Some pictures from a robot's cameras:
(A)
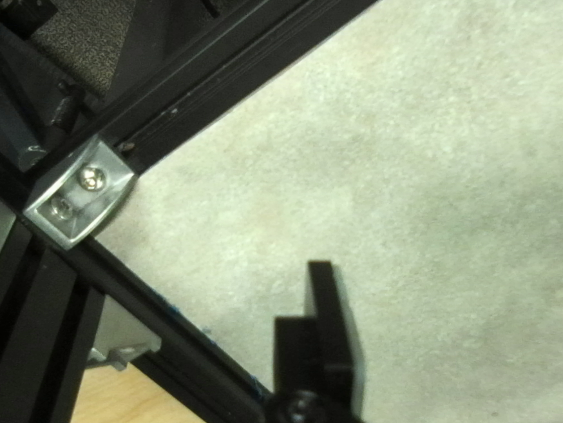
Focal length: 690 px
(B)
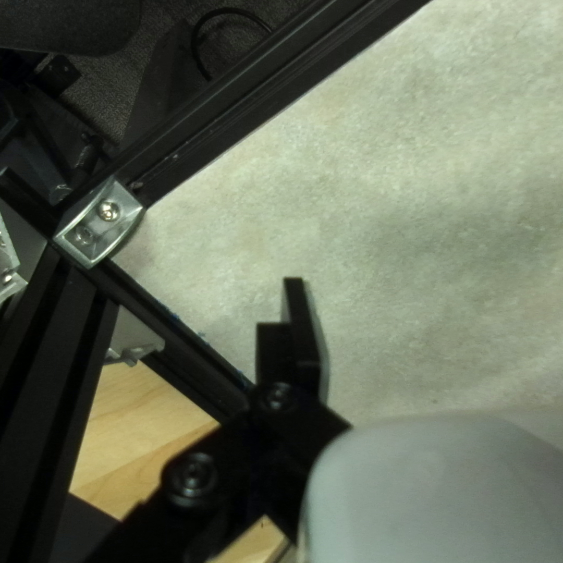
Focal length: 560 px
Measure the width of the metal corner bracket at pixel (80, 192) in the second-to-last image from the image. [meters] 0.020 meters
